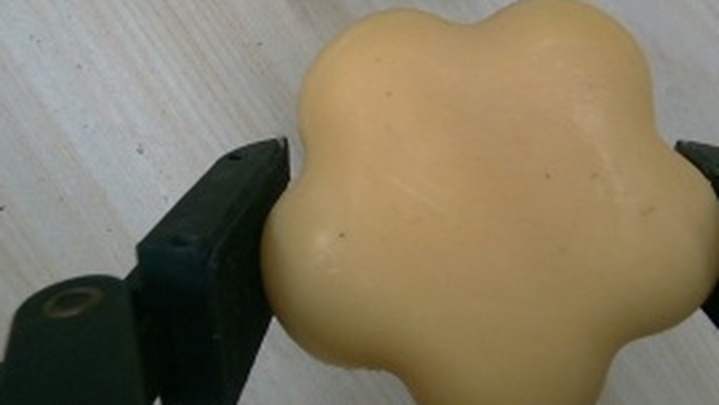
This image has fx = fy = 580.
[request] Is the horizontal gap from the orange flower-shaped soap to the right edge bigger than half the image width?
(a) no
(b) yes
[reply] a
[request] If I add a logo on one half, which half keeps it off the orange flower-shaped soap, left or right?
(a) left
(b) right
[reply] a
